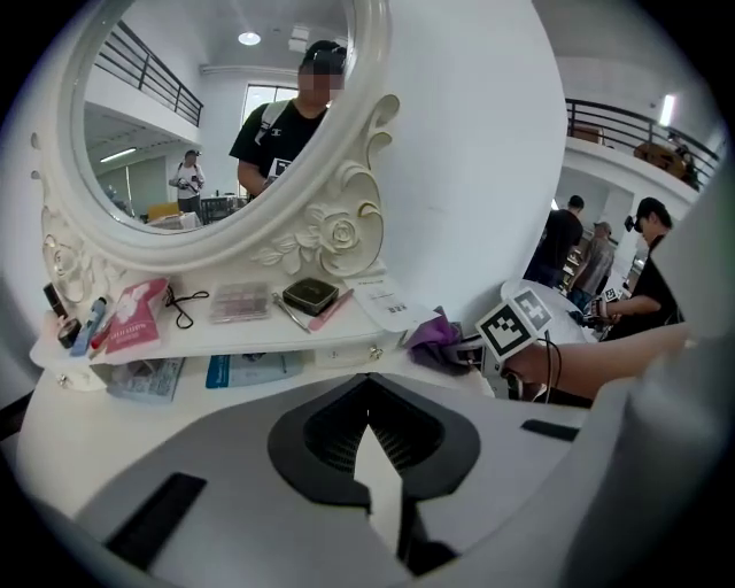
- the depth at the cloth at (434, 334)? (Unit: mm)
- The camera is 314 millimetres from the cloth at (434, 334).
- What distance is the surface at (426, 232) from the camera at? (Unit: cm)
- Looks like 39.6 centimetres.
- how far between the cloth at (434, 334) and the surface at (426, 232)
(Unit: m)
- I'd say 0.242 metres.
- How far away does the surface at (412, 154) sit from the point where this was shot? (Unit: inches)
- I'd say 10.6 inches.
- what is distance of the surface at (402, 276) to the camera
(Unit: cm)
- Roughly 44.1 centimetres.
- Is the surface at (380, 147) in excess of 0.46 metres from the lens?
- No.
